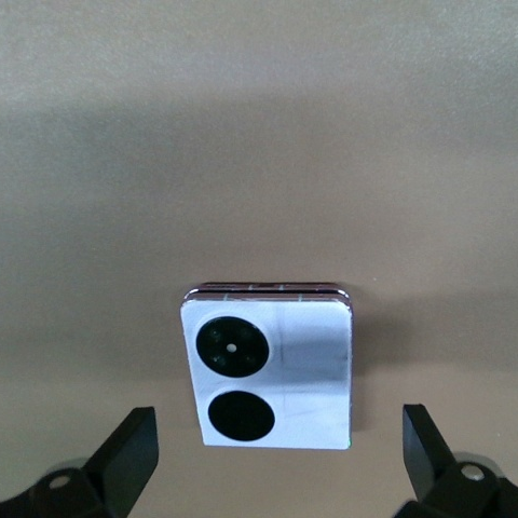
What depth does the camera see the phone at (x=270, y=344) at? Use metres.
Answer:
0.175m
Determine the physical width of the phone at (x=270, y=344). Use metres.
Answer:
0.070m
